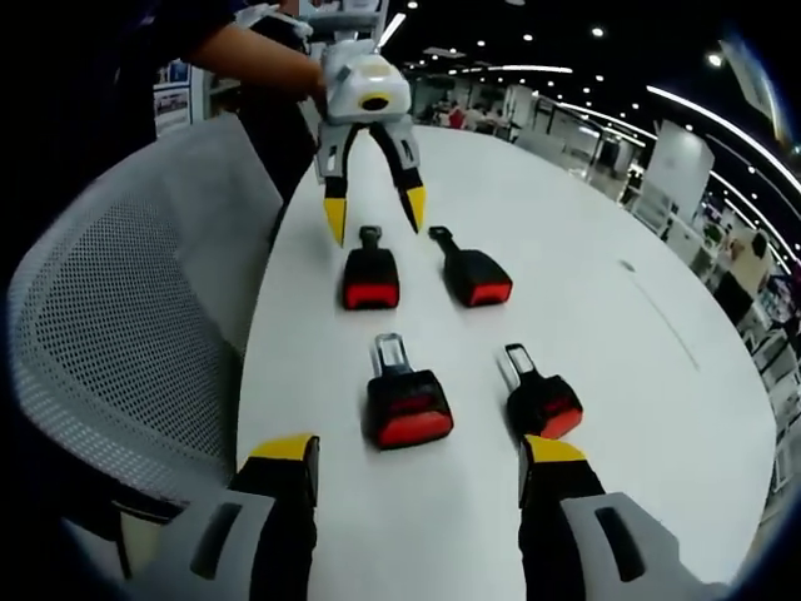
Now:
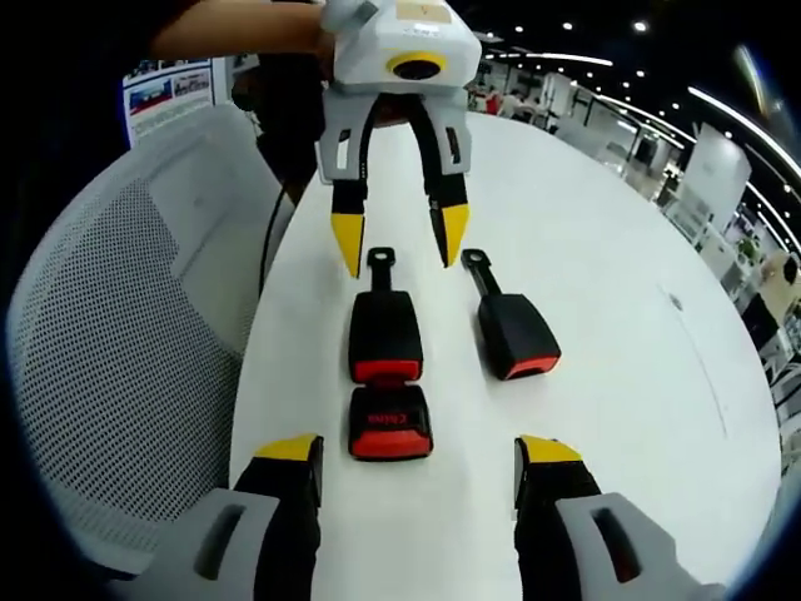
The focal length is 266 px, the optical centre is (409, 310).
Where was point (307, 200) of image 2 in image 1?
[296, 198]
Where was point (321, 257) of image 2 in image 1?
[313, 234]
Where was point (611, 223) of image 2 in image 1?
[562, 210]
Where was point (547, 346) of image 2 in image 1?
[501, 276]
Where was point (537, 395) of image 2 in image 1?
[499, 318]
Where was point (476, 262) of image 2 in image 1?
[440, 234]
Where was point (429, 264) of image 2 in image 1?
[405, 235]
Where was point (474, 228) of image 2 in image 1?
[438, 214]
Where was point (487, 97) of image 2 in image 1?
[450, 112]
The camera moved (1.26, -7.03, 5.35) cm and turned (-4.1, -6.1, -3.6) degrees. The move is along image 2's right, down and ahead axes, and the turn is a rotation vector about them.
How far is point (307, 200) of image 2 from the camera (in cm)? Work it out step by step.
Match in image 1: (296, 198)
Lens distortion: too large to triangulate
Estimated depth: about 35.9 cm
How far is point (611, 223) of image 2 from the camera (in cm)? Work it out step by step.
Match in image 1: (562, 210)
Lens distortion: too large to triangulate
Estimated depth: about 43.1 cm
